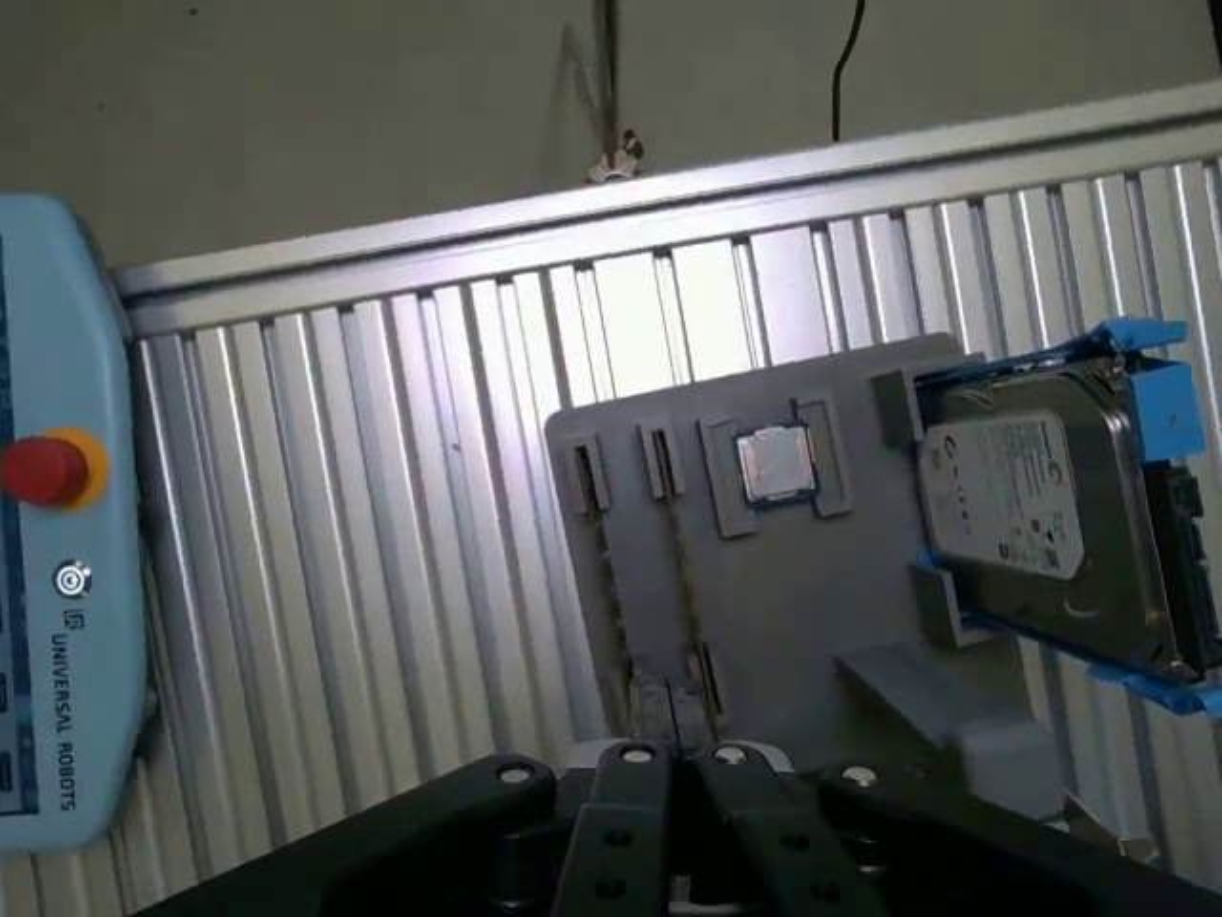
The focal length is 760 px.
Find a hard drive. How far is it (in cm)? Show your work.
Pixel: (1066, 535)
Endpoints: (1041, 366), (1083, 653)
Size in the image = √((1083 - 1041)² + (653 - 366)²) = 290 px
Real size ≈ 10.1 cm
Depth = focal length · real size / size in the image = 760 · 10.1 / 290 = 26.5 cm
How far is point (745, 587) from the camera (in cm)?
36.5
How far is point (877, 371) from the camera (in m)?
0.365
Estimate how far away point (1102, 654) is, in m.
0.250
